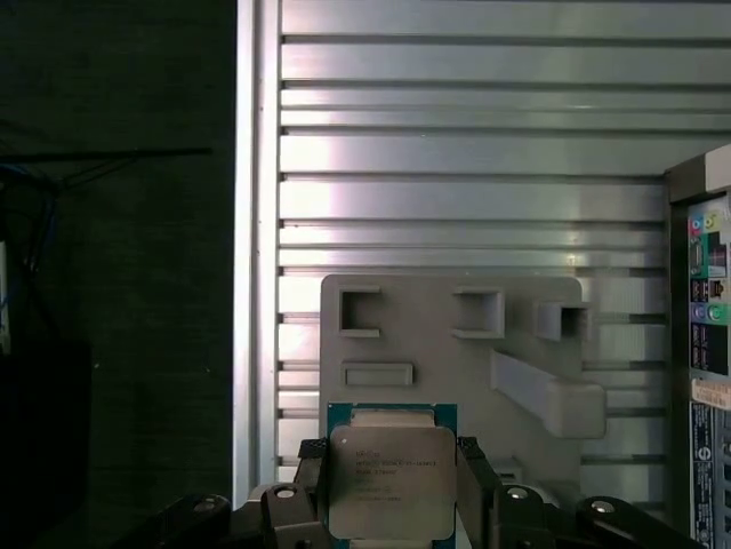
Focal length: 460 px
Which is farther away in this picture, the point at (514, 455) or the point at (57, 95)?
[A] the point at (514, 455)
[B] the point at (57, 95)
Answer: B
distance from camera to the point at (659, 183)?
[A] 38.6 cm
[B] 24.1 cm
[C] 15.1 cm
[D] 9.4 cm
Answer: A
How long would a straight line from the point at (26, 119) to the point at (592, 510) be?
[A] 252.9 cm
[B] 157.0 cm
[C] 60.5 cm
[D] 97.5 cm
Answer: B
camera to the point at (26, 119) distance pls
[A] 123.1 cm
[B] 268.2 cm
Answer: A
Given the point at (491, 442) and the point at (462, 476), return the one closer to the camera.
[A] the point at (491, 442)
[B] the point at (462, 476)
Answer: B
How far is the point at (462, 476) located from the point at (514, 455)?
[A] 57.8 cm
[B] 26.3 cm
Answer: B
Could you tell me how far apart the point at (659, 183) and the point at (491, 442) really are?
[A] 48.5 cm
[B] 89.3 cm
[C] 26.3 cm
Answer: C
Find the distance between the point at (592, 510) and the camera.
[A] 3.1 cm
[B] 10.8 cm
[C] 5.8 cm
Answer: B
